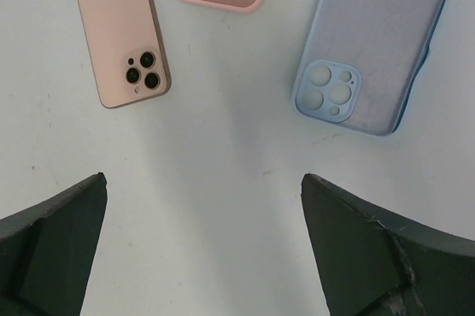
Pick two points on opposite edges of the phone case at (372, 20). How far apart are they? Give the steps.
True size ≈ 7.9 cm
Edge pixels: (319, 4), (430, 38)
Size in pixels = √((430 - 319)² + (38 - 4)²) = 116 px
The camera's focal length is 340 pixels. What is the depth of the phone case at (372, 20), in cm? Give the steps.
Distance from the camera = focal length × true size / size in pixels = 340 × 7.9 / 116 = 23.2 cm
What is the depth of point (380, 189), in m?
0.249
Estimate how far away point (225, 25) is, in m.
0.276
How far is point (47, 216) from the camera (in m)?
0.095
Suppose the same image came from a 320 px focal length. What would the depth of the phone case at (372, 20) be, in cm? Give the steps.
Distance from the camera = focal length × true size / size in pixels = 320 × 7.9 / 116 = 21.8 cm
